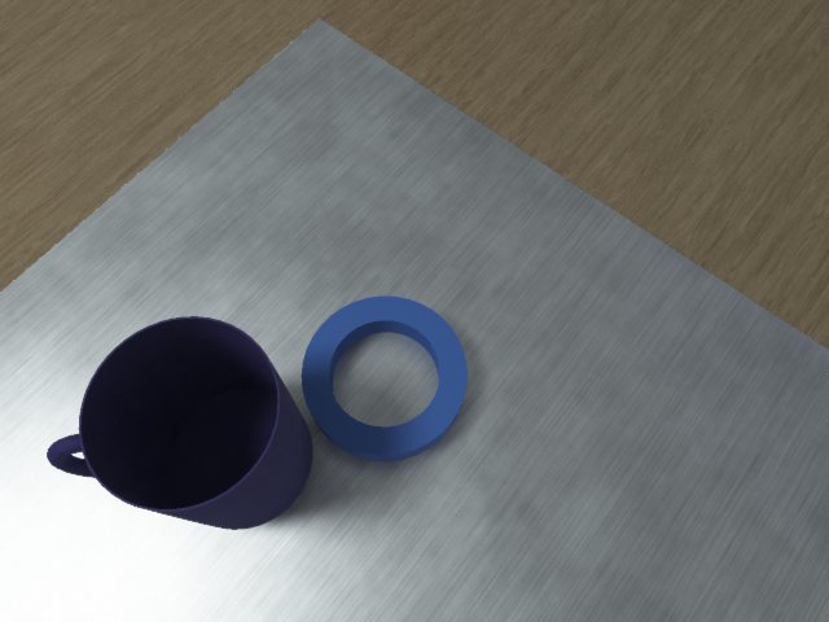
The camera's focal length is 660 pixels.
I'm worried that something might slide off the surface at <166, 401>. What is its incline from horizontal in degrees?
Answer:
89
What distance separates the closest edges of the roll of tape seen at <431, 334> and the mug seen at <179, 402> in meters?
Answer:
0.006
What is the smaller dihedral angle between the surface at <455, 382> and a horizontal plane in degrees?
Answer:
0
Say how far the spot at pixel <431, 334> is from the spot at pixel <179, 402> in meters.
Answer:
0.175
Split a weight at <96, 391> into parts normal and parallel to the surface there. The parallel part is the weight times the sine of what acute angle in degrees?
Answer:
90
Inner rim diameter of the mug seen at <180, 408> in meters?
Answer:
0.097
